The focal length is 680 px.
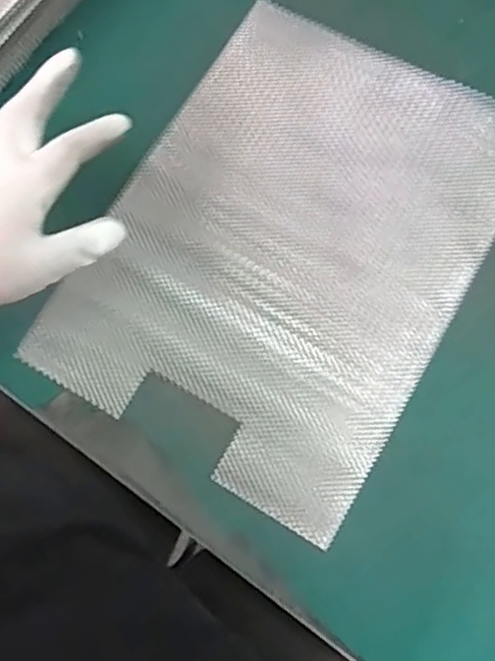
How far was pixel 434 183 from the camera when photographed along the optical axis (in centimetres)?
48.1

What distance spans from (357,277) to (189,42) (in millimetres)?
274

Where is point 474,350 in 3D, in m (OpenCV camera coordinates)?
(0.158, 0.014, 0.467)

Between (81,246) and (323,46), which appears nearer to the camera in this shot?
(81,246)

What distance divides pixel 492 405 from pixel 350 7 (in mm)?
344

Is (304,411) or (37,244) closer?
(37,244)

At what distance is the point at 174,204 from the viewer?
498 mm

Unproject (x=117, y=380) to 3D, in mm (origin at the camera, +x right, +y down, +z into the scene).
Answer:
(-91, 34, 484)

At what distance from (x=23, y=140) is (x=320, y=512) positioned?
0.987 ft

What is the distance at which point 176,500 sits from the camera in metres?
0.465

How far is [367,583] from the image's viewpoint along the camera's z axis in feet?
1.447

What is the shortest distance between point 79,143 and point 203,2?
24.1 centimetres

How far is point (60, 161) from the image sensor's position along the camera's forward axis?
410mm

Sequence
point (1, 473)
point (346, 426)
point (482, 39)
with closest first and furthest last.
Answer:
point (1, 473) → point (346, 426) → point (482, 39)

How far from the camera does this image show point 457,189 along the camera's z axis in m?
0.478

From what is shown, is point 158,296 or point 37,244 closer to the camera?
point 37,244

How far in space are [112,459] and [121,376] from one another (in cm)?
5.6

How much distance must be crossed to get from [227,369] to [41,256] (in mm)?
146

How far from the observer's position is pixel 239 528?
461 millimetres

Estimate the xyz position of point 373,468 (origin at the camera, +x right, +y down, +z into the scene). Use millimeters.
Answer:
(83, 90, 451)

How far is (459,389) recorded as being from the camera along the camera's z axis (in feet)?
1.501

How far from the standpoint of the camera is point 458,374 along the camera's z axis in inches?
18.13

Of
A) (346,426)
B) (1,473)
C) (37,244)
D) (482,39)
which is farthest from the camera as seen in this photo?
(482,39)
